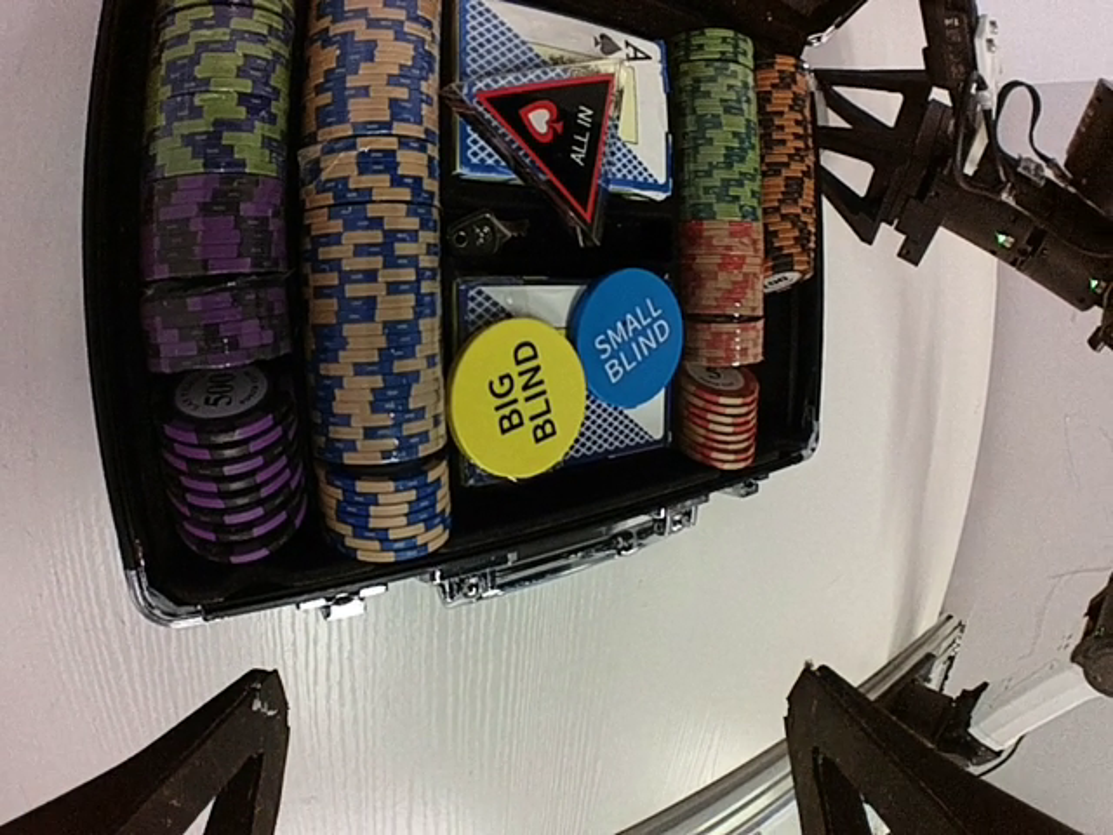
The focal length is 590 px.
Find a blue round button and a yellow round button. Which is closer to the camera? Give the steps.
Blue round button: at (628, 322), depth ≈ 20.5 cm
Yellow round button: at (519, 390), depth ≈ 18.2 cm
Comparison: 18.2 < 20.5
Closer: yellow round button
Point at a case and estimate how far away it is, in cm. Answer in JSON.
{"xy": [550, 526], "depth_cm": 19.1}
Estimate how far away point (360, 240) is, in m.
0.138
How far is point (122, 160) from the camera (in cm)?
11.2
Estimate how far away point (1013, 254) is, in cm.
23.3
